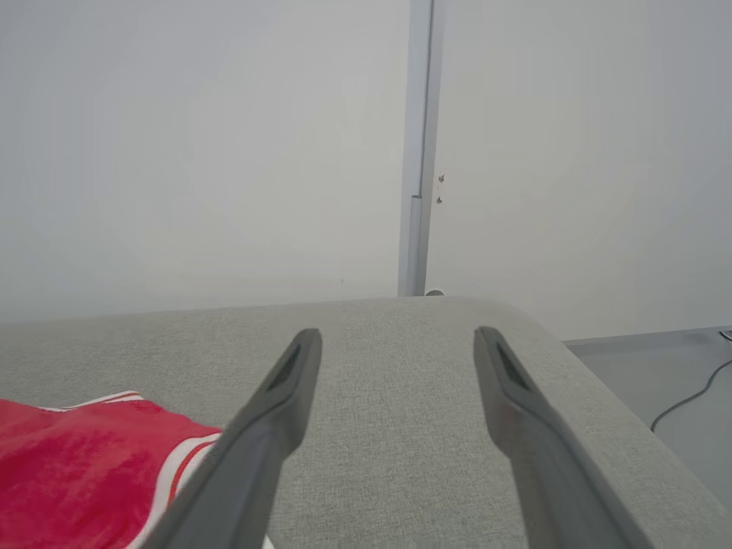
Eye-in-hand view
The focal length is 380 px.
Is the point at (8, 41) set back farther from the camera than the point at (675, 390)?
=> nope
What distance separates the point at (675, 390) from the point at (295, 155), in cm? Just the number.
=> 96.9
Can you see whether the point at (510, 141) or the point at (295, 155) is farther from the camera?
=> point at (510, 141)
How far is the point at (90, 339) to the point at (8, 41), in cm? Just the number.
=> 38.0
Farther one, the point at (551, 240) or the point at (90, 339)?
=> point at (551, 240)
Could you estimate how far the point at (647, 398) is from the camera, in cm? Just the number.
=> 79.5
